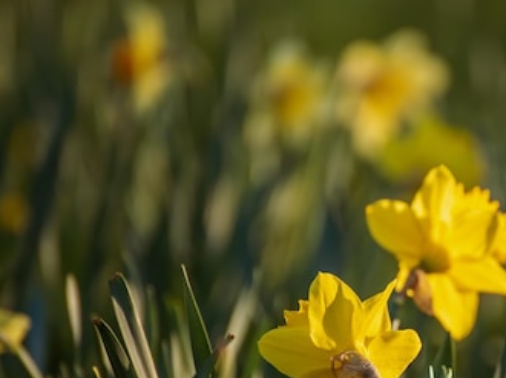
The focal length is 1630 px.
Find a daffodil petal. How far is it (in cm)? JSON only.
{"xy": [333, 312], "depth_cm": 80.0}
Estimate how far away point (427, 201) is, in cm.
89.2
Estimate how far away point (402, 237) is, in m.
0.897
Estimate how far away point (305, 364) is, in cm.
80.7
